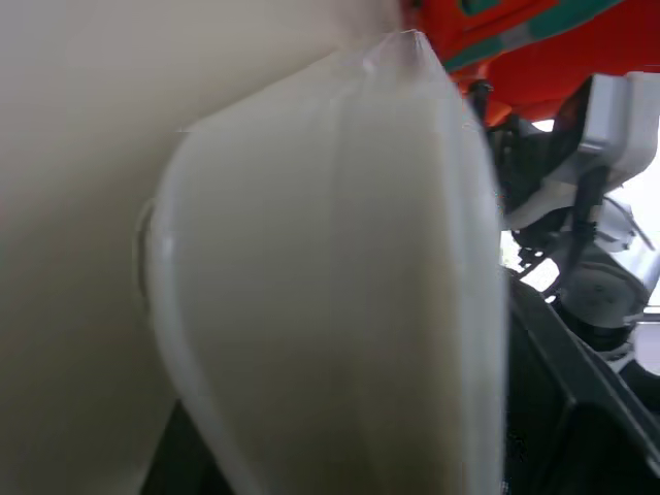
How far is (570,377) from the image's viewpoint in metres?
0.060

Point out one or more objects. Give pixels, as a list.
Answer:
- box (330,289)

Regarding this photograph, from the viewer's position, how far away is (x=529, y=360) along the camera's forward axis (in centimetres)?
6.5

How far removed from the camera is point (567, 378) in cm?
6.0
